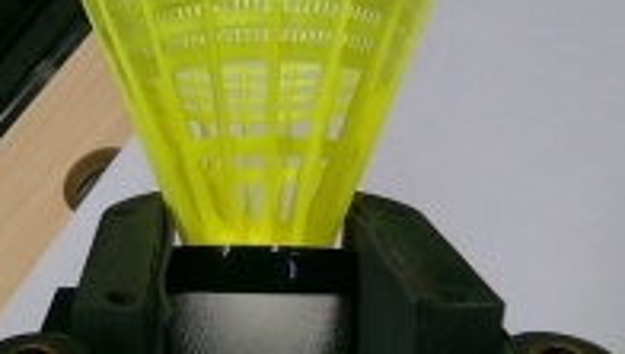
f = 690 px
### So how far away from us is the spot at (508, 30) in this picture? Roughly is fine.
I'd say 41 centimetres.

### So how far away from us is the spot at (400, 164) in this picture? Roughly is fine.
I'd say 37 centimetres.

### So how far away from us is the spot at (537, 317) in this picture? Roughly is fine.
I'd say 32 centimetres.

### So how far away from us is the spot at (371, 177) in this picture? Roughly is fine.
I'd say 37 centimetres.

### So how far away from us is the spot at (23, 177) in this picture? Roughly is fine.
I'd say 42 centimetres.

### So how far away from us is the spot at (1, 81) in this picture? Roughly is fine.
I'd say 131 centimetres.

